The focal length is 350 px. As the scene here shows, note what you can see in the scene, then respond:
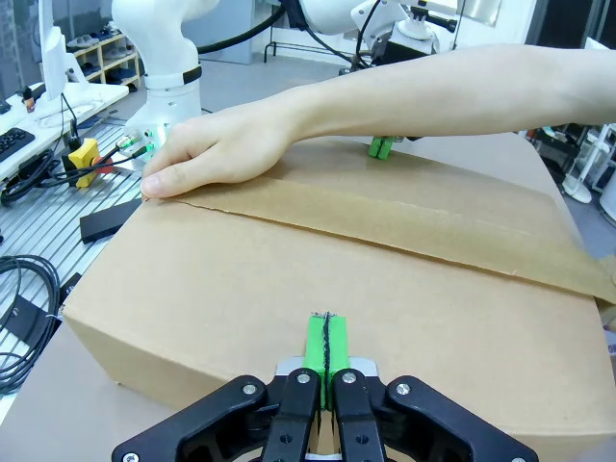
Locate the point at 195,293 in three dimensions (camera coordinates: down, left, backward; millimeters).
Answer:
(28, 61, -174)

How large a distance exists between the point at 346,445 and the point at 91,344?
0.18 metres

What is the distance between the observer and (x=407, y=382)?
96mm

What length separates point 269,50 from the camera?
11.903 feet

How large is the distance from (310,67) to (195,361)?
3.91 m

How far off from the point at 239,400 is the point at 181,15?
0.63 metres

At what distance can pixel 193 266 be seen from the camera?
0.615 feet

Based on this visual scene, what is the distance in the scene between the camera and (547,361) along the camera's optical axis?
0.539ft

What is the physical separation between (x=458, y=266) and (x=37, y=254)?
0.64m

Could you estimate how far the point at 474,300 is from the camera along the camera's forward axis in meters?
0.20

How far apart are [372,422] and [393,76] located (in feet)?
0.80

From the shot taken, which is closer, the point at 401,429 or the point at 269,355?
the point at 401,429

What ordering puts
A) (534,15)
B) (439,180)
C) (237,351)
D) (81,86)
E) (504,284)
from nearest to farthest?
(237,351)
(504,284)
(439,180)
(81,86)
(534,15)

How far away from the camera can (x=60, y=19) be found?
6.634 feet

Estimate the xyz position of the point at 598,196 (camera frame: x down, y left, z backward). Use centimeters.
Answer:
(-39.1, -264.8, -246.2)

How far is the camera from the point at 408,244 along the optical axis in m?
0.22

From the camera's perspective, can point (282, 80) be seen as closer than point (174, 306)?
No

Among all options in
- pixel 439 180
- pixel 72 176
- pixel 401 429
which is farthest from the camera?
pixel 72 176

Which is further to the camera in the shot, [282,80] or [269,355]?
[282,80]

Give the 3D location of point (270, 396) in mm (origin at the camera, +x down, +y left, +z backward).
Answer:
(47, 13, -97)

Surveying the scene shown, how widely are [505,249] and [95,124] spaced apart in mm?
1000

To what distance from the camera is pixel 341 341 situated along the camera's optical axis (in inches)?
4.94

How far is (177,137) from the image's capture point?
0.783 ft
